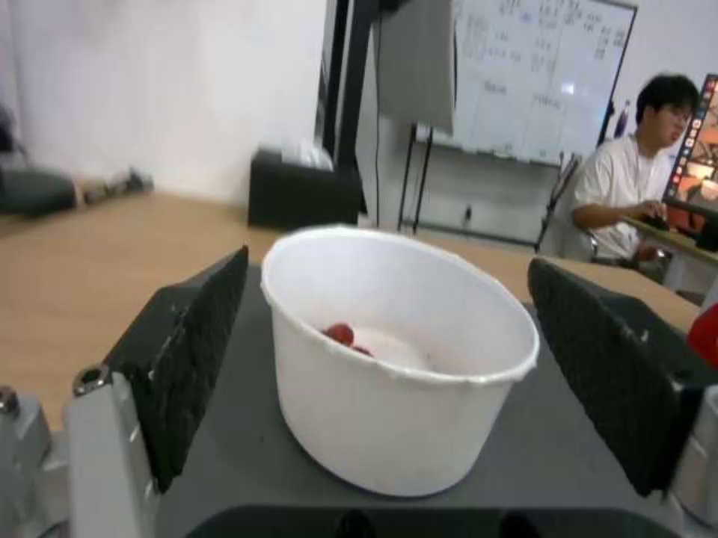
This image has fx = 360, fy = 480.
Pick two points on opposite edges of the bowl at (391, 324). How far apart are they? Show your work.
Real size ≈ 22.1 cm
Edge pixels: (310, 455), (438, 249)
Size in pixels = √((438 - 310)² + (455 - 249)²) = 243 px
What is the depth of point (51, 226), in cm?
52.0
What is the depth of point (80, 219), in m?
0.557
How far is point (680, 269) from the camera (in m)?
1.560
